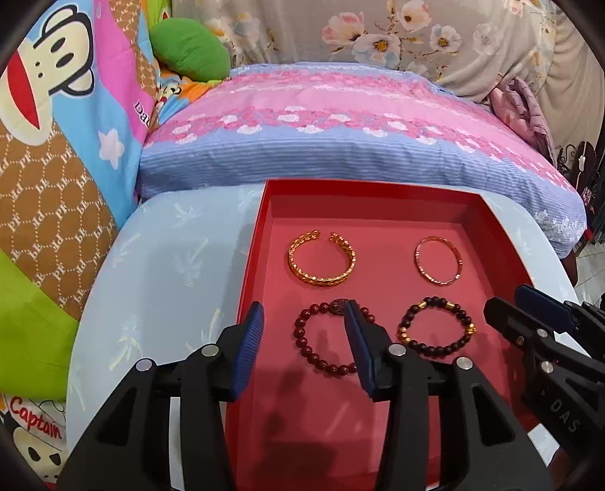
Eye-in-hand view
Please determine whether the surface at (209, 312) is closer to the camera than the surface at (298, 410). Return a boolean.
false
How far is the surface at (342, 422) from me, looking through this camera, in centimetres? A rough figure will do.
approx. 12 cm
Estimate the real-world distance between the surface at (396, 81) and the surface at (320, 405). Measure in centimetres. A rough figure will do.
approx. 100 cm
